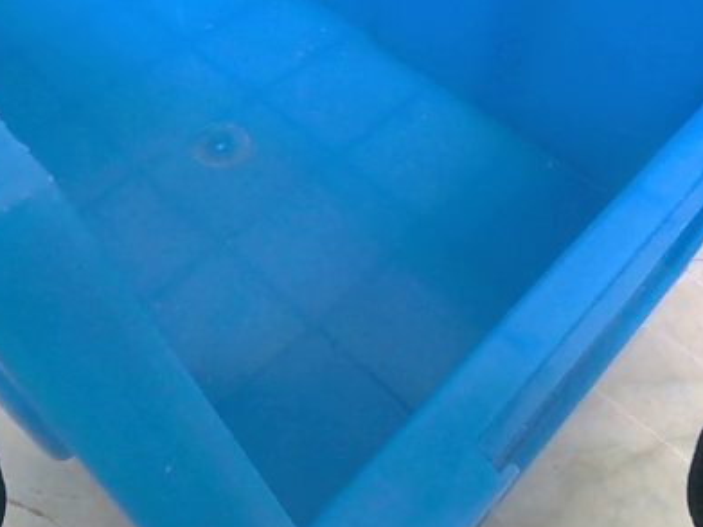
> How much is the distance from point [506, 47] to point [633, 204] (centimetres)? A rough figure will do. Write numbers in words.
Eight centimetres
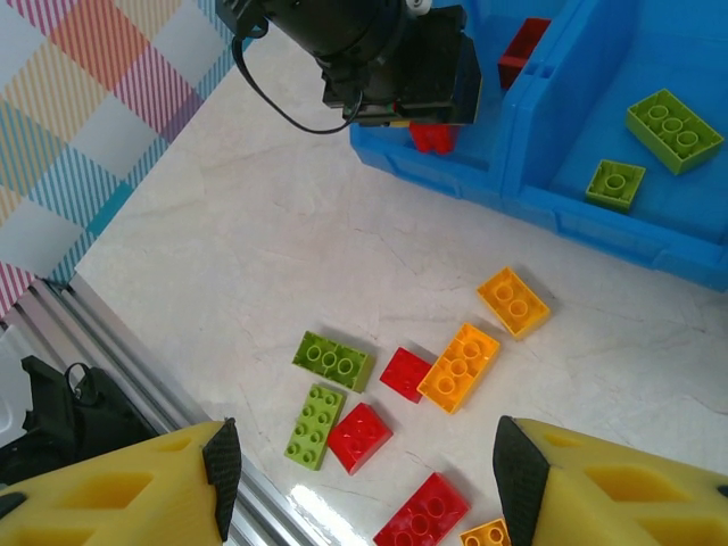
> How much is the distance from point [393, 254] to point [232, 361] (centimetres)? A rough figure will do. Write numbers in words.
Nineteen centimetres
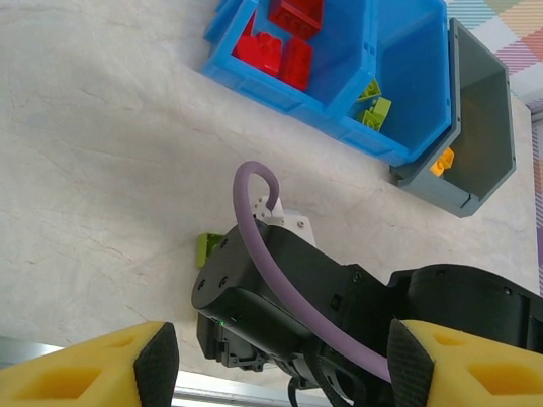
> How much is the distance from point [302, 315] to point [181, 391] (centimetres)? A rough figure will do. Write numbers in words.
Twenty-six centimetres
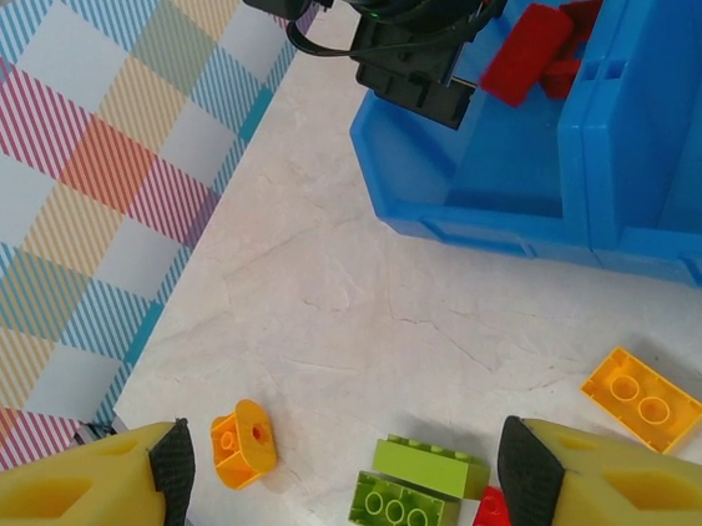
> How much is the distance from point [135, 92] to point [503, 416] (centimetres)? A rough figure will do. Write numbers in words.
Fifty-five centimetres
